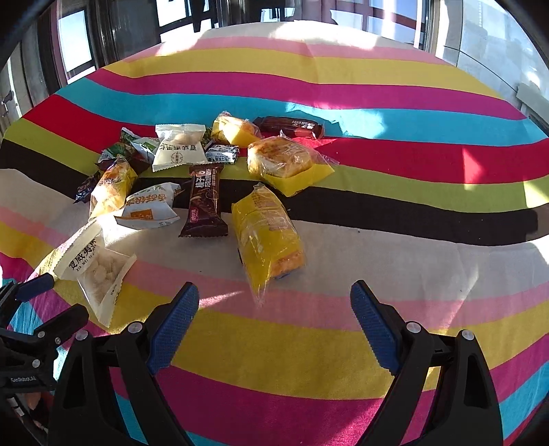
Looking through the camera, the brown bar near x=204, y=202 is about 6.5in away.
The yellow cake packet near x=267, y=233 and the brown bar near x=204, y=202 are 2.9in apart.
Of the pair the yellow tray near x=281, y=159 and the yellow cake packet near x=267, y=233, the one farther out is the yellow tray.
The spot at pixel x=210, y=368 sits 4.0in from the camera.
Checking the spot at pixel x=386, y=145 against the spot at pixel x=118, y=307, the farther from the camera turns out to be the spot at pixel x=386, y=145.
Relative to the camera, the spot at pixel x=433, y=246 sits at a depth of 5.9in.
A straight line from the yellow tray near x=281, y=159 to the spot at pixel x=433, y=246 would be 6.1in long.
